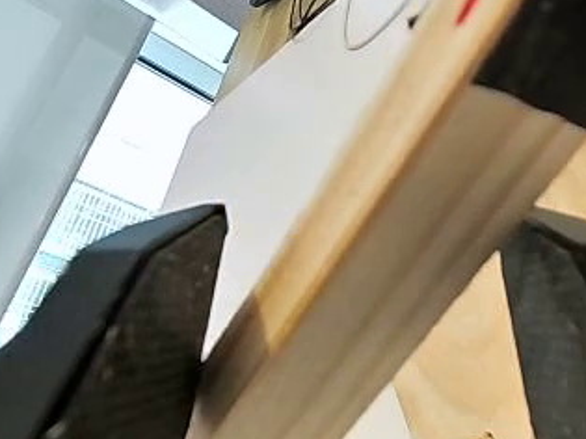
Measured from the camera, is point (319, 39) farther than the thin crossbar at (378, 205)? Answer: Yes
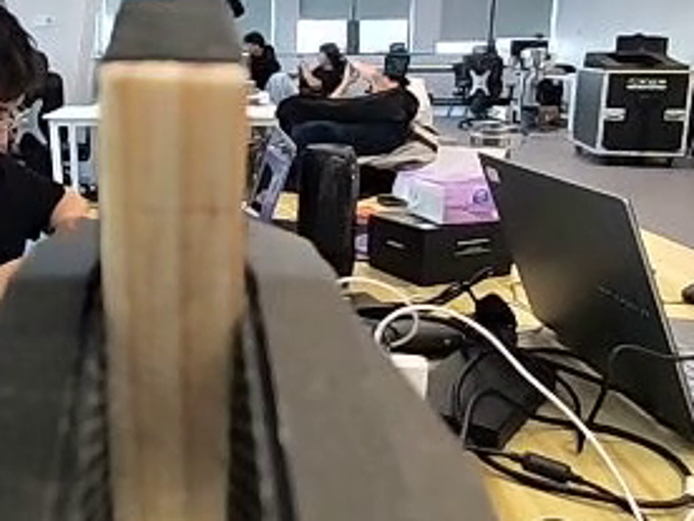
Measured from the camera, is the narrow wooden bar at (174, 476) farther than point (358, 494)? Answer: Yes
